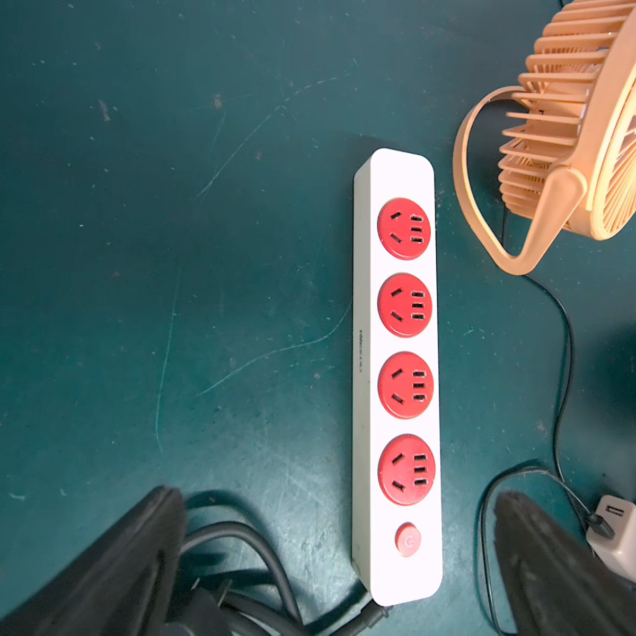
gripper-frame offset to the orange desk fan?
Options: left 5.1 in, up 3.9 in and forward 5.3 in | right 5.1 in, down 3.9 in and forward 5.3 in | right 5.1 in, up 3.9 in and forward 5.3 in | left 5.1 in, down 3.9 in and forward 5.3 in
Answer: right 5.1 in, up 3.9 in and forward 5.3 in
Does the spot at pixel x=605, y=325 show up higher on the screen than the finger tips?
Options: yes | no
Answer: yes
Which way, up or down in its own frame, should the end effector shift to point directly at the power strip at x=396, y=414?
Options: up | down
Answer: down
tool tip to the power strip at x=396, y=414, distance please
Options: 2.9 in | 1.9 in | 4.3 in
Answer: 4.3 in
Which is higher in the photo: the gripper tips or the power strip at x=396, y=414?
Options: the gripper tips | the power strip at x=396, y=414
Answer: the power strip at x=396, y=414
